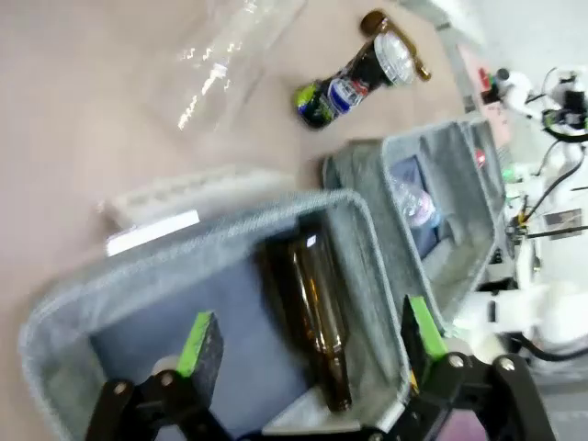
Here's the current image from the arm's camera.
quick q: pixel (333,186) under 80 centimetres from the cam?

yes

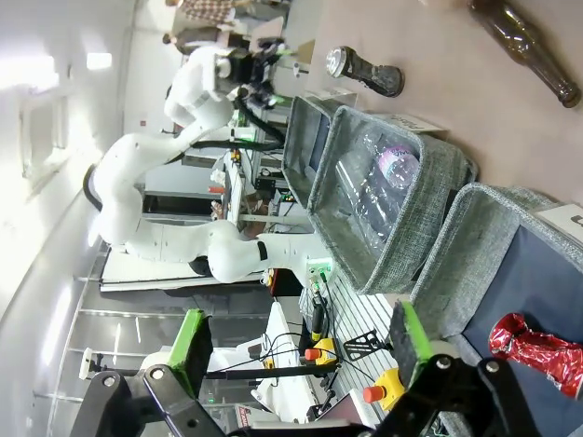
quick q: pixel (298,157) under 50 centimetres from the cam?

no

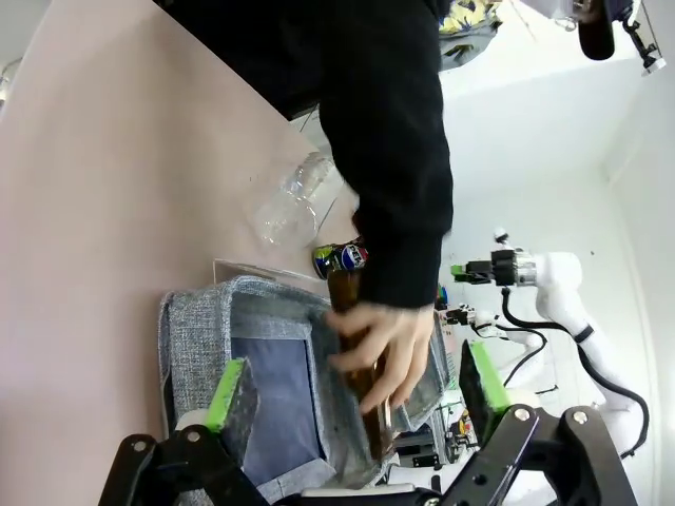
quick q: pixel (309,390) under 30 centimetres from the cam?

no

